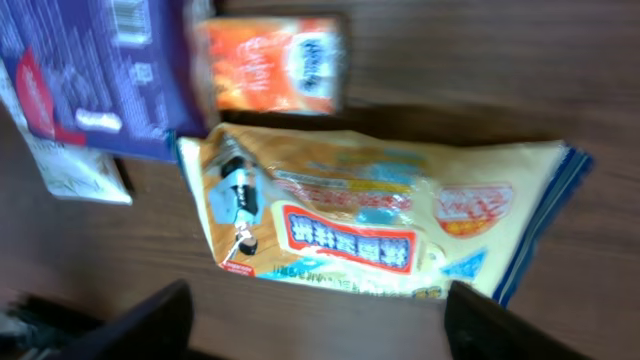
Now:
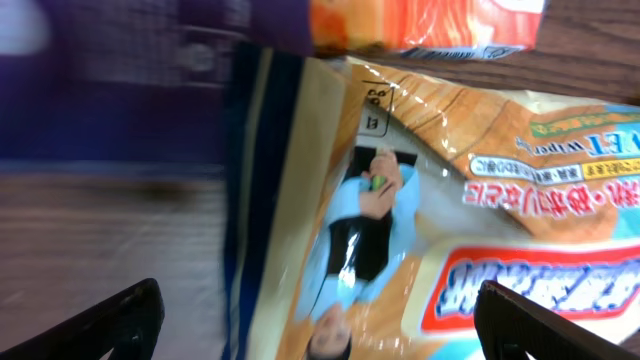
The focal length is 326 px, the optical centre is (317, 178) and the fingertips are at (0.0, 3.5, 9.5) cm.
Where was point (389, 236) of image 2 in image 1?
[256, 196]
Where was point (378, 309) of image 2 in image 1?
[264, 229]
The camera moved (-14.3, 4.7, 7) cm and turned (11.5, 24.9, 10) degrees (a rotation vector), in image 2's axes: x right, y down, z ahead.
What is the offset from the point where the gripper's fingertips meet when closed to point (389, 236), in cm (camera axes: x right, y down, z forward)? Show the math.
In image 1: (256, 196)
Lens distortion: small
With the camera's turn undone = (256, 196) rotated by (-11.5, -24.9, -10) degrees = (91, 303)
Disparity in x = 91 − 389 = -298 px
Pixels from centre = 91 − 317 = -226 px
Depth = (focal length × move right − pixels from centre × move ahead) ÷ disparity = (326 × (-14.3) − (-226) × 7) ÷ (-298) = (-4661.8 − (-1582)) ÷ (-298) = -3079.8 ÷ (-298) = 10.3 cm
Right of the camera = (x − centre x) × depth ÷ focal length = (389 − 317) × 10.3 ÷ 326 = 2.3 cm
Down from the camera = (y − centre y) × depth ÷ focal length = (236 − 178) × 10.3 ÷ 326 = 1.8 cm
Offset = (right, down, depth) − fingertips = (2.3, 1.8, 10.3) − (0.0, 3.5, 9.5) = (2.3, -1.7, 0.8) cm
Is that point where the fingertips would close? maybe
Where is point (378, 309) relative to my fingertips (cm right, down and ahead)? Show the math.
In image 1: (264, 229)
Lens distortion: small
With the camera's turn undone = (264, 229) rotated by (-11.5, -24.9, -10) degrees = (107, 343)
Disparity in x = 107 − 378 = -271 px
Pixels from centre = 107 − 317 = -210 px
Depth = (focal length × move right − pixels from centre × move ahead) ÷ disparity = (326 × (-14.3) − (-210) × 7) ÷ (-271) = (-4661.8 − (-1470)) ÷ (-271) = -3191.8 ÷ (-271) = 11.8 cm
Right of the camera = (x − centre x) × depth ÷ focal length = (378 − 317) × 11.8 ÷ 326 = 2.2 cm
Down from the camera = (y − centre y) × depth ÷ focal length = (309 − 178) × 11.8 ÷ 326 = 4.7 cm
Offset = (right, down, depth) − fingertips = (2.2, 4.7, 11.8) − (0.0, 3.5, 9.5) = (2.2, 1.2, 2.3) cm
Is that point where the fingertips would close? no
